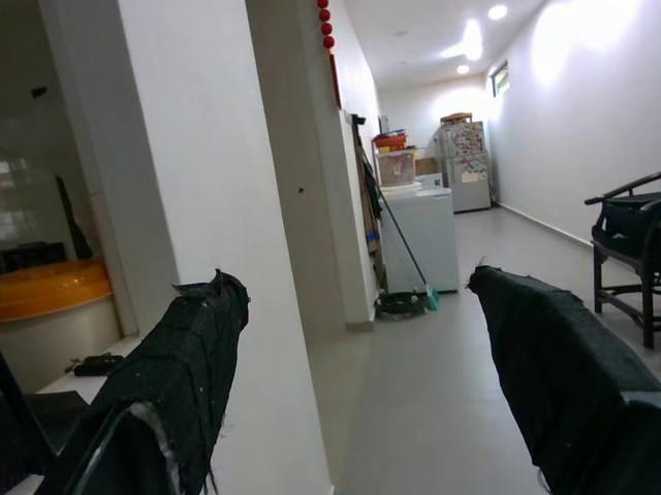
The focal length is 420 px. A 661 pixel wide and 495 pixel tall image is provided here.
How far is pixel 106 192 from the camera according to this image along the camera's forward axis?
576 mm

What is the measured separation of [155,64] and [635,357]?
25.42 inches

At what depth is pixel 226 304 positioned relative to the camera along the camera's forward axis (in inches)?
3.65

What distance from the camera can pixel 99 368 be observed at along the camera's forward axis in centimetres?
51.1

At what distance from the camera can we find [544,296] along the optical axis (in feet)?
0.257

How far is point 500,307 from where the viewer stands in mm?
93

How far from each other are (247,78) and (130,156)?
0.462 metres

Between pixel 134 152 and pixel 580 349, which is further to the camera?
pixel 134 152

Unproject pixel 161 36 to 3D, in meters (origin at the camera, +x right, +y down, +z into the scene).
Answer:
(-0.247, -0.302, 0.603)

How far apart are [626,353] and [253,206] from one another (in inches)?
33.40

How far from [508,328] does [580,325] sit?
0.065 feet

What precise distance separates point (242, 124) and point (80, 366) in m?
0.552

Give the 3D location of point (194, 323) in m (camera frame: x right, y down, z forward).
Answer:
(-0.026, 0.014, 0.077)

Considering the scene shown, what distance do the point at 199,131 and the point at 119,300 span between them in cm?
29.1

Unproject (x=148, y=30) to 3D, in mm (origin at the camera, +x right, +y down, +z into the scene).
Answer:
(-251, -293, 570)

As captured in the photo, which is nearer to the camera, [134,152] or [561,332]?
[561,332]

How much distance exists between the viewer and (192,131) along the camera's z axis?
658 millimetres

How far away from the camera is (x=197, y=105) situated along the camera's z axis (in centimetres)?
68.8

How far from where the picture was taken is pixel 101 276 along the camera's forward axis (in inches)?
24.21

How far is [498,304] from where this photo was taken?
0.310 feet
